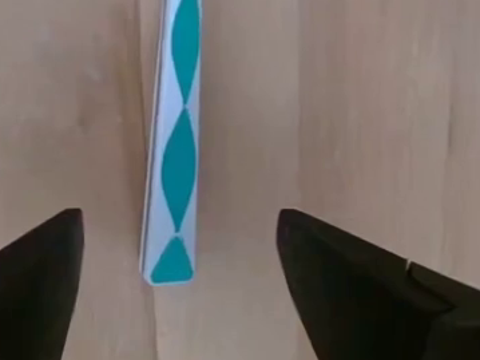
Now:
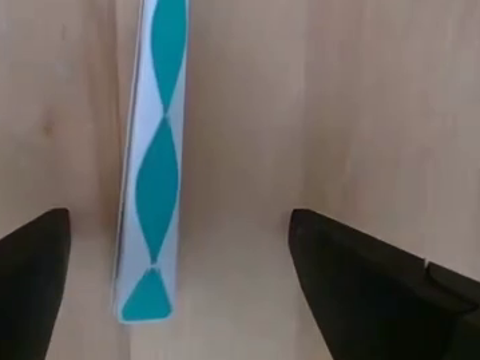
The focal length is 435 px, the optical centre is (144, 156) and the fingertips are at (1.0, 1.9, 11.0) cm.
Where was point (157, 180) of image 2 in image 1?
[178, 161]
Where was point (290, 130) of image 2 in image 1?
[288, 128]
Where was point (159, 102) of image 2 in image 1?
[180, 95]
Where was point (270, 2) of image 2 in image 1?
[268, 13]
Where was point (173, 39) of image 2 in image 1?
[189, 43]
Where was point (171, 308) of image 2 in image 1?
[193, 272]
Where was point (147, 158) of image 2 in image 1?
[170, 143]
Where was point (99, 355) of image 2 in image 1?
[128, 317]
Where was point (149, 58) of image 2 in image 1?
[169, 58]
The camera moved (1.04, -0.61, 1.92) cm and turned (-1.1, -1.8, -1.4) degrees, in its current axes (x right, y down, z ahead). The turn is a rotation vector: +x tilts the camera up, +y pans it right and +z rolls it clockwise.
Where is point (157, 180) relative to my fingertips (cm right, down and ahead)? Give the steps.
Same point in image 1: (178, 161)
Lens distortion: small
With the camera's turn undone = (178, 161) rotated by (1.1, 1.8, 1.4) degrees = (192, 154)
Disparity in x = 192 - 157 = 35 px
Pixels from centre = 192 - 144 = 48 px
Depth = (focal length × move right - pixels from centre × move ahead) / disparity = (435 × 1.04 - 48 × 1.92) / 35 = (452.4 - 92.16) / 35 = 360.24 / 35 = 10.3 cm
Right of the camera = (x - centre x) × depth / focal length = (157 - 144) × 10.3 / 435 = 0.3 cm
Down from the camera = (y - centre y) × depth / focal length = (180 - 156) × 10.3 / 435 = 0.6 cm
From the fingertips = (right, down, depth) - fingertips = (0.3, 0.6, 10.3) - (1.0, 1.9, 11.0) = (-0.7, -1.3, -0.7) cm
Between the fingers? maybe
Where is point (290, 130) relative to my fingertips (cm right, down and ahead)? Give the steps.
Same point in image 1: (288, 128)
Lens distortion: small
With the camera's turn undone = (288, 128) rotated by (1.1, 1.8, 1.4) degrees = (304, 123)
Disparity in x = 304 - 290 = 14 px
Pixels from centre = 304 - 144 = 160 px
Depth = (focal length × move right - pixels from centre × move ahead) / disparity = (435 × 1.04 - 160 × 1.92) / 14 = (452.4 - 307.2) / 14 = 145.2 / 14 = 10.4 cm
Right of the camera = (x - centre x) × depth / focal length = (290 - 144) × 10.4 / 435 = 3.5 cm
Down from the camera = (y - centre y) × depth / focal length = (130 - 156) × 10.4 / 435 = -0.6 cm
From the fingertips = (right, down, depth) - fingertips = (3.5, -0.6, 10.4) - (1.0, 1.9, 11.0) = (2.5, -2.5, -0.6) cm
Between the fingers? no
